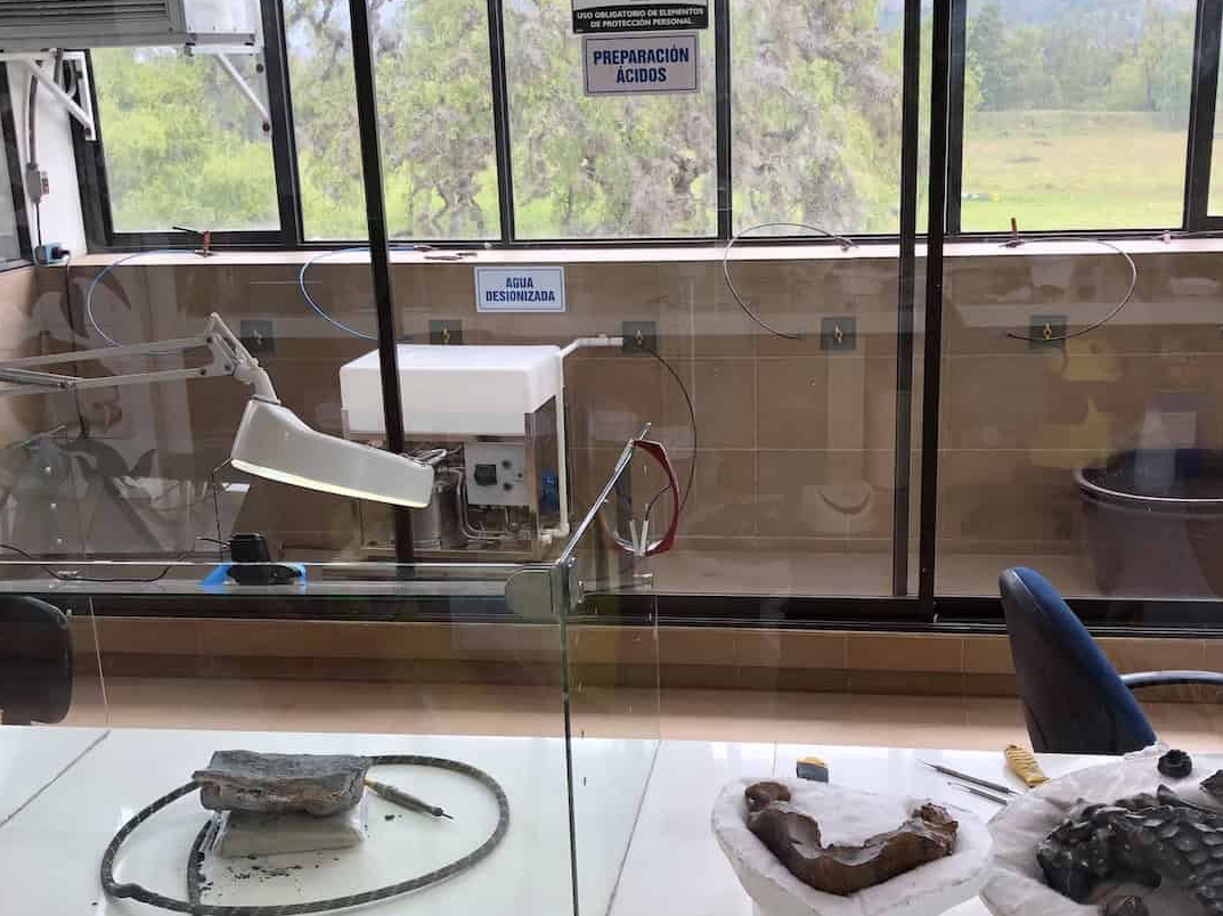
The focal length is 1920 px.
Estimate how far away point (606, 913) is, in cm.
225.0
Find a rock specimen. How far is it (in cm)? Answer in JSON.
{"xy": [1222, 876], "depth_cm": 208.7}
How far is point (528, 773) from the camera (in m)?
2.29
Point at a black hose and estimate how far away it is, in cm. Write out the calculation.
Pixel: (298, 907)
Edges: (100, 885), (510, 823)
Apparent size = sqrt((510 - 100)**2 + (885 - 823)**2) = 415 px
Real size ~ 46.5 cm
Depth = focal length * real size / apparent size = 1920 * 46.5 / 415 = 215.1 cm
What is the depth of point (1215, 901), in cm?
207.7
